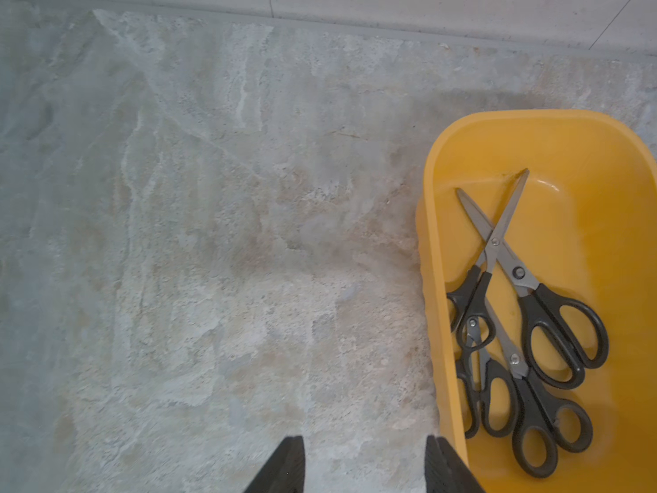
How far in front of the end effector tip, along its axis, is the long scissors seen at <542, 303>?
13.7 cm
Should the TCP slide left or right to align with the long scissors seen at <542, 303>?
right
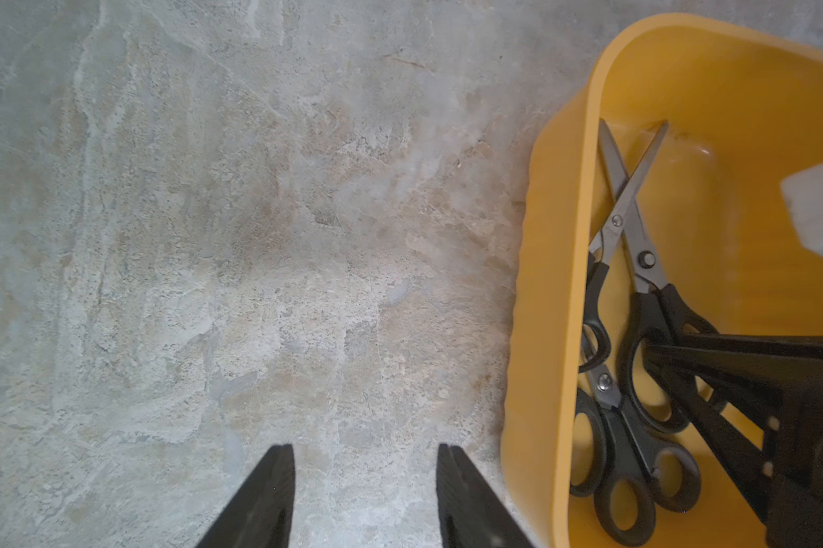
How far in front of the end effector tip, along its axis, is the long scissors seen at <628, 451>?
6.3 cm
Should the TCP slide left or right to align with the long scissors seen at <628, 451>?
right
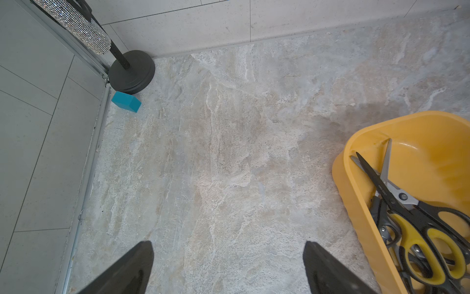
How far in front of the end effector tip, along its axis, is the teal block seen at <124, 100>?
29.8 cm
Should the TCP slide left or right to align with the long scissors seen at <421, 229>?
right
